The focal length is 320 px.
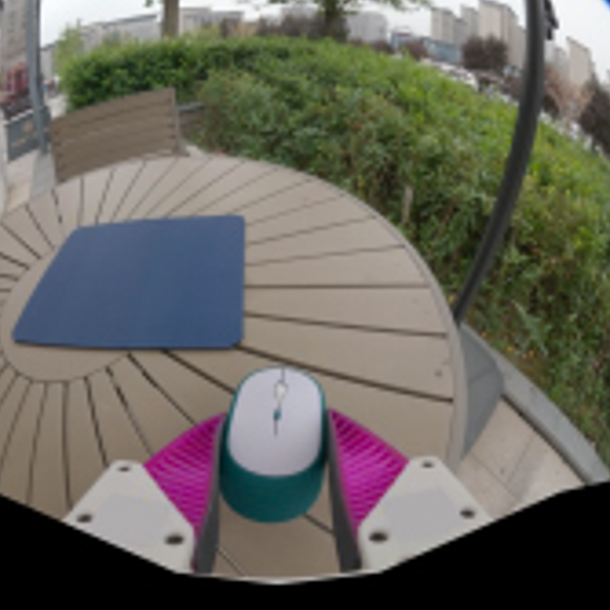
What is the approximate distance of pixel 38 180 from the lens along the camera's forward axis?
2.195 metres

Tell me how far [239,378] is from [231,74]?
9.663 feet

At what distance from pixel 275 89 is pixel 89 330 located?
2.529 meters

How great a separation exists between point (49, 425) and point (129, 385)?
3.37 inches

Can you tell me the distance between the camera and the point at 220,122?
229.6 centimetres

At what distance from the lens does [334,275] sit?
33.9cm

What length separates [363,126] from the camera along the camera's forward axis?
1636mm

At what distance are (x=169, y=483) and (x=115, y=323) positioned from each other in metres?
0.227

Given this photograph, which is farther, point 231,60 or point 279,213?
point 231,60

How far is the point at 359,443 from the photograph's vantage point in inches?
4.54

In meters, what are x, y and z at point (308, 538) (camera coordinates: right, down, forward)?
(0.006, 0.149, 0.163)

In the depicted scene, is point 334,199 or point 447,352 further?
point 334,199

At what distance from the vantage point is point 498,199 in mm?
600

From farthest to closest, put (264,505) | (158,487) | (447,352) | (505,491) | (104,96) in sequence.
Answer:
(104,96)
(505,491)
(447,352)
(264,505)
(158,487)

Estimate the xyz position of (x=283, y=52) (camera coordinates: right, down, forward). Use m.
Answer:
(-0.177, -2.820, 2.749)

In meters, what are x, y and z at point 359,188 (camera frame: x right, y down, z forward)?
(0.317, -0.653, 1.701)

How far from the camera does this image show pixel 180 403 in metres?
0.222

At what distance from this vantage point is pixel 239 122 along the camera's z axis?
214.1 centimetres

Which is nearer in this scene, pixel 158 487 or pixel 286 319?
pixel 158 487

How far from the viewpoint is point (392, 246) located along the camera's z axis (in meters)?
0.391

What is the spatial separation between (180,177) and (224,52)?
135.86 inches

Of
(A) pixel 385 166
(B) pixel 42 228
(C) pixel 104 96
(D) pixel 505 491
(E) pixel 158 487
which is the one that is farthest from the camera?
(C) pixel 104 96

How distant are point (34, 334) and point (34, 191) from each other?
10.074 ft
